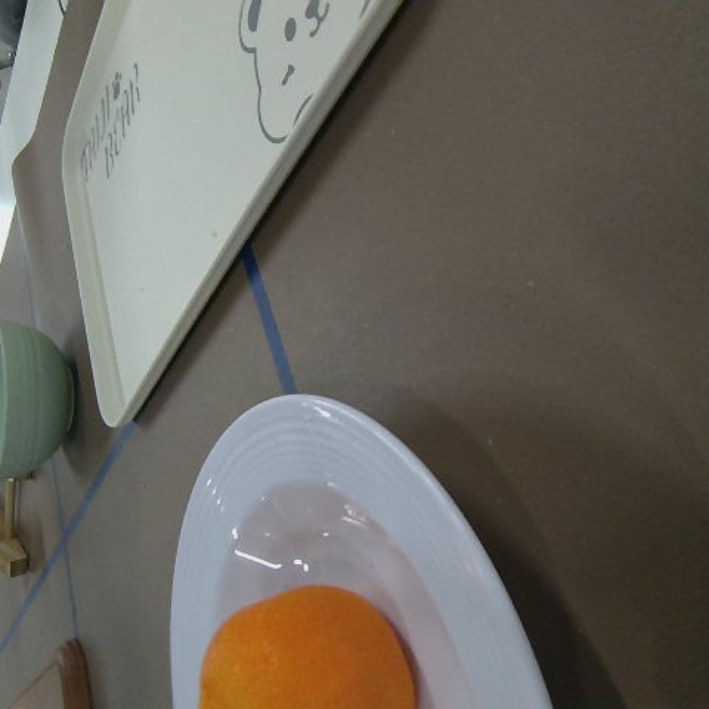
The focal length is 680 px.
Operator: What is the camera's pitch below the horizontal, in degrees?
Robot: 36 degrees
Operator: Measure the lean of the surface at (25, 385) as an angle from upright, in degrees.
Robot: 14 degrees
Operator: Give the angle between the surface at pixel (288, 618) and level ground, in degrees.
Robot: 75 degrees
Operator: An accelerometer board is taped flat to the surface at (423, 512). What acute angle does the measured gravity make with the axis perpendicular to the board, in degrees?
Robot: 11 degrees
